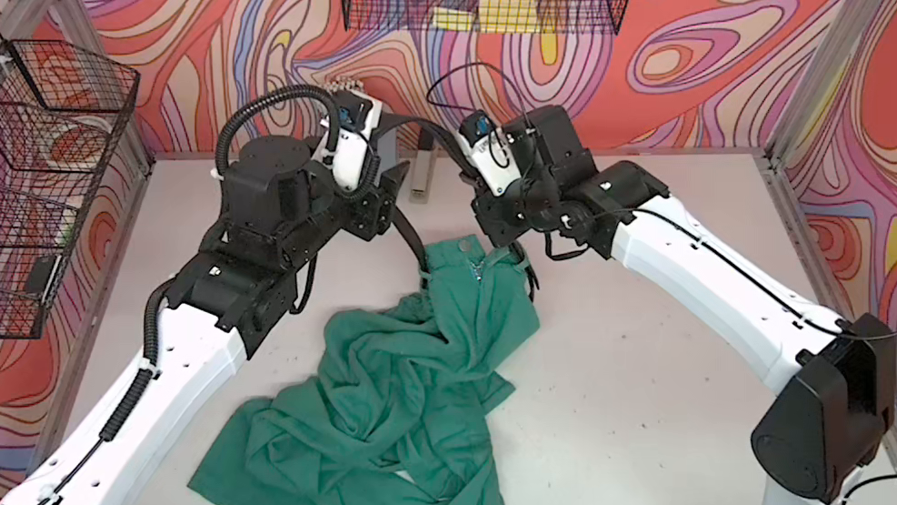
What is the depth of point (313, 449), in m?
0.830
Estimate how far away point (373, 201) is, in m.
0.638
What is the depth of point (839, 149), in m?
1.100
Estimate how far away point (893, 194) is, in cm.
96.1
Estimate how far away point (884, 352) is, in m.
0.485
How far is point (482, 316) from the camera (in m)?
0.879
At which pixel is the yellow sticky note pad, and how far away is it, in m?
(493, 21), 0.854 m
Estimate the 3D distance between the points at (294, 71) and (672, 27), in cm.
63.1
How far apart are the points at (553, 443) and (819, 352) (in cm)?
47.5
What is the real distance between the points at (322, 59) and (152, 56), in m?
0.279
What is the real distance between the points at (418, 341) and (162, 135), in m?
0.670
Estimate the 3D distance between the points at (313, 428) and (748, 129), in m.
0.958
